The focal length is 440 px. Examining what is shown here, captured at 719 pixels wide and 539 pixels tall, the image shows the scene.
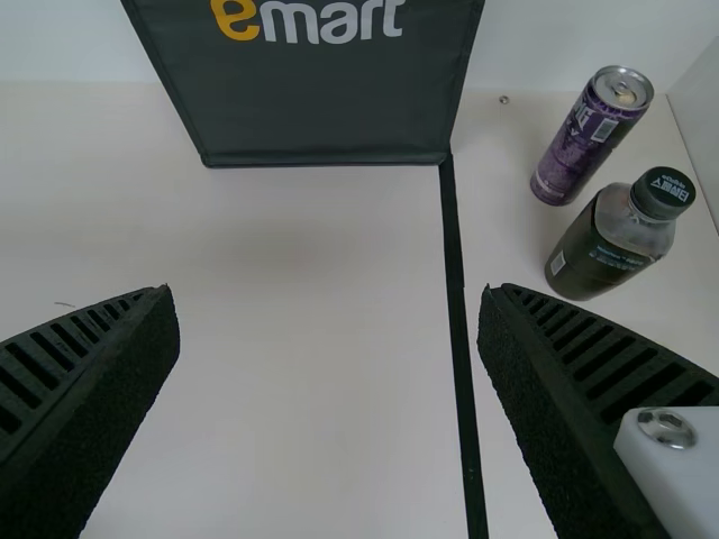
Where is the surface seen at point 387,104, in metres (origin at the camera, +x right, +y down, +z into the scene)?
(0.027, -0.166, 0.445)

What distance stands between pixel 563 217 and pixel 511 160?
9.5 cm

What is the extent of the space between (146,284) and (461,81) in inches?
15.02

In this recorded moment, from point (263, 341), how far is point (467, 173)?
0.308 meters

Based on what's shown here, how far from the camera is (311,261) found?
1.570 feet

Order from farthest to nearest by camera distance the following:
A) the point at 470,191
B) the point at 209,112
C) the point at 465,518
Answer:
1. the point at 470,191
2. the point at 209,112
3. the point at 465,518

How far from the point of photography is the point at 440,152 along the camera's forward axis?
0.525 meters

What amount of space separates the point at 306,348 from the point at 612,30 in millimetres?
512

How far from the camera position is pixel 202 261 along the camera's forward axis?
18.78 inches

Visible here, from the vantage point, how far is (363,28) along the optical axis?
0.357 meters

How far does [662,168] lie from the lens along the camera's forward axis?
33.6 cm

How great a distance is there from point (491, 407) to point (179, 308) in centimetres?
32.6

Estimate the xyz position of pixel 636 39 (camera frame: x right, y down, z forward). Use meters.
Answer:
(0.333, -0.277, 0.527)

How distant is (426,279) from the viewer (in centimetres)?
47.2

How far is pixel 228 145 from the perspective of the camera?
0.494 meters

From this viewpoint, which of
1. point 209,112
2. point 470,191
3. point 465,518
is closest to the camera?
point 465,518

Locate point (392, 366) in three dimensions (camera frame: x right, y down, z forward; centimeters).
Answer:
(3.2, 9.5, 43.1)

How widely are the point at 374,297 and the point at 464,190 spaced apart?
0.569 ft

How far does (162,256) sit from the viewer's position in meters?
0.478

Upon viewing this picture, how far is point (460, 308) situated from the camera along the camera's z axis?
0.458 metres

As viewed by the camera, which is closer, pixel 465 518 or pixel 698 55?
pixel 465 518

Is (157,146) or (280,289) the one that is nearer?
(280,289)
